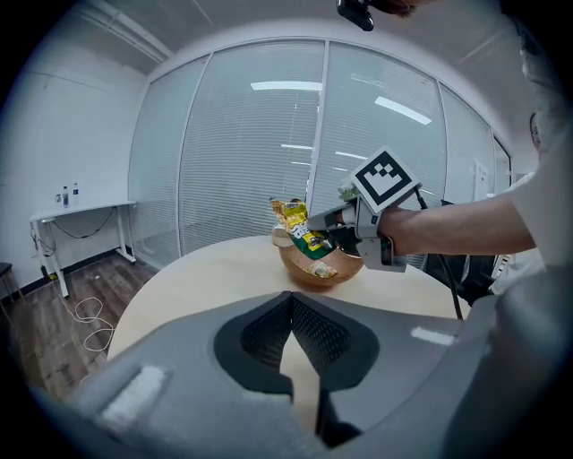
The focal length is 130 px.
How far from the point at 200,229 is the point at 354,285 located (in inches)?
44.56

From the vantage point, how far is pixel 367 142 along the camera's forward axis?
0.720 m

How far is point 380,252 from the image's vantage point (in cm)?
16.3

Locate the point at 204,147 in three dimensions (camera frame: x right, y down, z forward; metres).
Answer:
(-0.646, -0.616, 0.861)

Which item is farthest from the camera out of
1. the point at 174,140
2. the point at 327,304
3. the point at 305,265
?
the point at 174,140

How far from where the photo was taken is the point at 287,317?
0.096 metres

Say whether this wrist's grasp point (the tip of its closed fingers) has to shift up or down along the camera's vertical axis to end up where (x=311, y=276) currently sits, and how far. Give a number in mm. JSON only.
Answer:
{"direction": "down", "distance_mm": 56}

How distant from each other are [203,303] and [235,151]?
947 mm

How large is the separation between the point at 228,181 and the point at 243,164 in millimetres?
164

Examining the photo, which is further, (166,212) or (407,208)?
(166,212)

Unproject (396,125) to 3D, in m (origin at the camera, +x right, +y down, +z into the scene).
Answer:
(0.755, -0.713, 0.657)

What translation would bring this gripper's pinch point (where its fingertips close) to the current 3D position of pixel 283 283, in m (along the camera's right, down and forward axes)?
(-0.021, 0.098, 0.235)

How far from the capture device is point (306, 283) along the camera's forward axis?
1.167ft

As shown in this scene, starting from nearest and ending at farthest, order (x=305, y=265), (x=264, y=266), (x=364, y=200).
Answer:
(x=364, y=200) → (x=305, y=265) → (x=264, y=266)

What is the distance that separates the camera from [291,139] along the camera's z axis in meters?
0.792

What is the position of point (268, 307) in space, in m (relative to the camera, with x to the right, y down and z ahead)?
(-0.013, 0.053, 0.081)

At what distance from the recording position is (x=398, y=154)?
70.2 centimetres

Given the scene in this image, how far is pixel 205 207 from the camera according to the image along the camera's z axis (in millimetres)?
955

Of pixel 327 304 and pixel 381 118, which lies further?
pixel 381 118

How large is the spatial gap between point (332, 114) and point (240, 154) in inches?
26.76

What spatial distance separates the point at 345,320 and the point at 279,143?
95.8cm

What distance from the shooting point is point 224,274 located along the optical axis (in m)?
0.340

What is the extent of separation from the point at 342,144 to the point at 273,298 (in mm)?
943

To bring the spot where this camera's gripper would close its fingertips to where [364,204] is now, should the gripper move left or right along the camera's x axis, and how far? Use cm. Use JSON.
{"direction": "right", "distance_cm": 9.0}

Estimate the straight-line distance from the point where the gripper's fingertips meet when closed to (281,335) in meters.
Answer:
0.040

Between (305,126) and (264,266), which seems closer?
(264,266)

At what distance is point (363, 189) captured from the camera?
0.154 m
